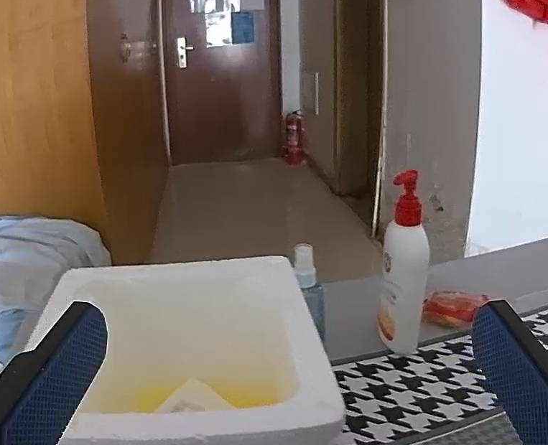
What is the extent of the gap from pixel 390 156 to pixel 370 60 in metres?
0.835

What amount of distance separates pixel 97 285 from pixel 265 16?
3.639m

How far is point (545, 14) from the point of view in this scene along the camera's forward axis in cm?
117.5

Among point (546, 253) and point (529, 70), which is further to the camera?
point (529, 70)

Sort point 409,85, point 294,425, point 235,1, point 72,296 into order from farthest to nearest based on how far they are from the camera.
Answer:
point 235,1, point 409,85, point 72,296, point 294,425

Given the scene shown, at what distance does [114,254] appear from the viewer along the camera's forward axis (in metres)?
1.434

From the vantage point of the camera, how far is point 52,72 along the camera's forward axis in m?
1.166

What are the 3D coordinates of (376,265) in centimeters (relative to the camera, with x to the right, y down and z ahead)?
(49.9, 21.4, 211.9)

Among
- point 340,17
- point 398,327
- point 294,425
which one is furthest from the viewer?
point 340,17

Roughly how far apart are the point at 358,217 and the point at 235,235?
2.491ft

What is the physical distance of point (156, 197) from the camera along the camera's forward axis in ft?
8.916

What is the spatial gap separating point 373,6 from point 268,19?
144.6 cm

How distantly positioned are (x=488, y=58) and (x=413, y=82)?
0.518 metres

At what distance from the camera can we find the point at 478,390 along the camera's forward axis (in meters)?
0.384

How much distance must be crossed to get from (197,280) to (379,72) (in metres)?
2.083

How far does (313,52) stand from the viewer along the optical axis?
3.182 metres

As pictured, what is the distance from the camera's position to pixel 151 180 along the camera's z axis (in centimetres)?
253.3

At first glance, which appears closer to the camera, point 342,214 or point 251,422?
point 251,422

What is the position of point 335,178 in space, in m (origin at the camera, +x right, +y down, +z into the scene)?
(0.425, -0.301, 3.013)

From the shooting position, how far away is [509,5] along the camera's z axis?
1.202 m

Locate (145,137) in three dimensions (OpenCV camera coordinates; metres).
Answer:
(-0.723, -0.465, 2.373)

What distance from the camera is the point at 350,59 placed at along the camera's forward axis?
2648mm

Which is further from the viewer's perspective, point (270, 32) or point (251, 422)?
point (270, 32)
